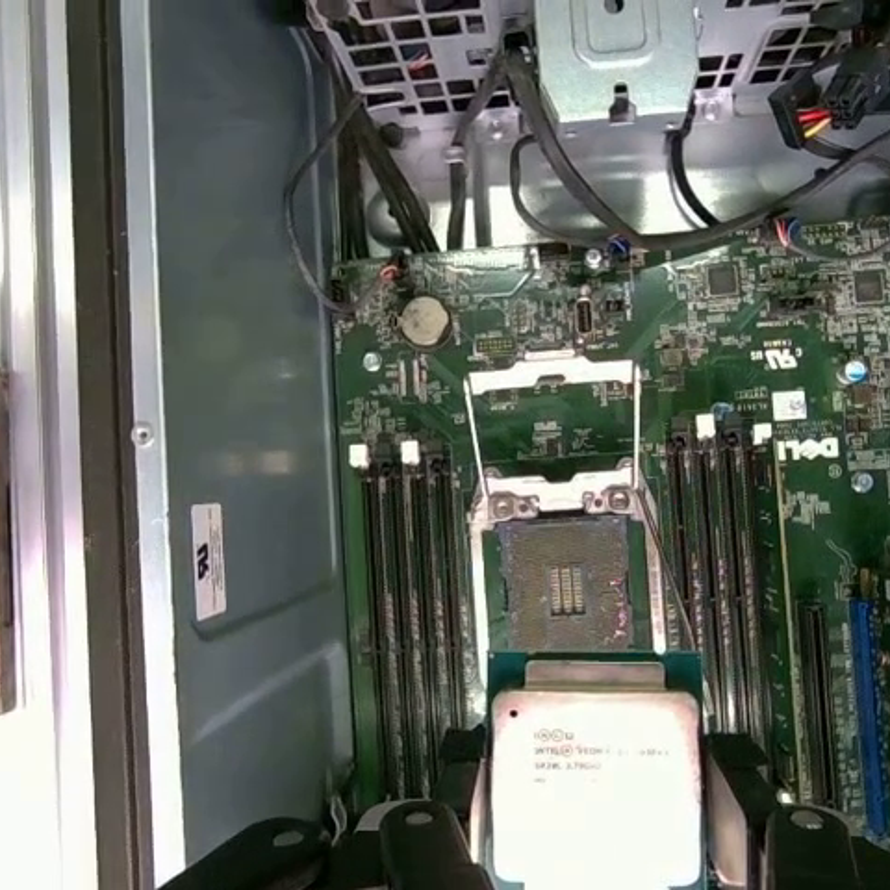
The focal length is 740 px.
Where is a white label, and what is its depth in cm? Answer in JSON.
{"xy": [204, 514], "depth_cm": 19.5}
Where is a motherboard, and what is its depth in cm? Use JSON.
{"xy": [814, 473], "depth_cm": 29.4}
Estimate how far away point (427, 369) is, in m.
0.305
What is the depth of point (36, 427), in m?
0.334
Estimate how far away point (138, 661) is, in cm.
15.4
